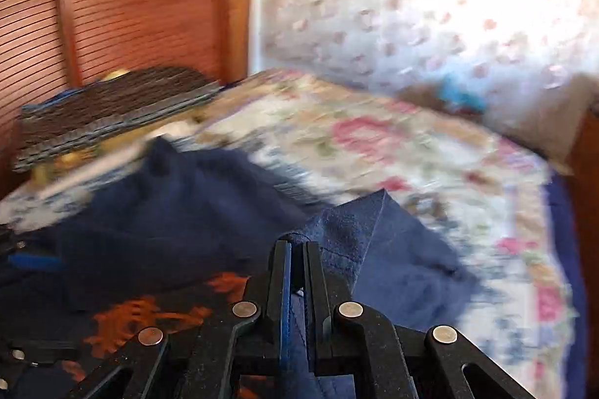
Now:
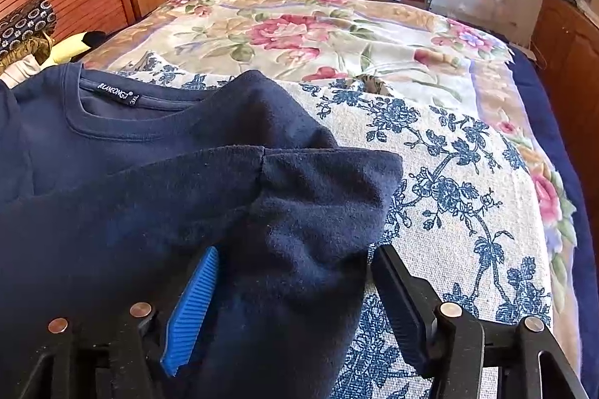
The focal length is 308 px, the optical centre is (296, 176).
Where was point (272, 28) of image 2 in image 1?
[351, 128]
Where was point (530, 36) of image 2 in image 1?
[566, 152]
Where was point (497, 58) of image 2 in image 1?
[534, 179]
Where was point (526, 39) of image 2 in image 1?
[563, 155]
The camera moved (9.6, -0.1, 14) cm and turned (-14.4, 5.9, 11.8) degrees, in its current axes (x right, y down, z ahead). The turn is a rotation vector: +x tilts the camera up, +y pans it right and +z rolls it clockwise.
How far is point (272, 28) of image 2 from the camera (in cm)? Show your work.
In image 1: (351, 128)
Lens distortion: too large to triangulate
Depth by eye ~ 87.4 cm
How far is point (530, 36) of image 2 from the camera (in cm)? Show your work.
In image 1: (566, 152)
Lens distortion: too large to triangulate
Depth by eye ~ 130.3 cm
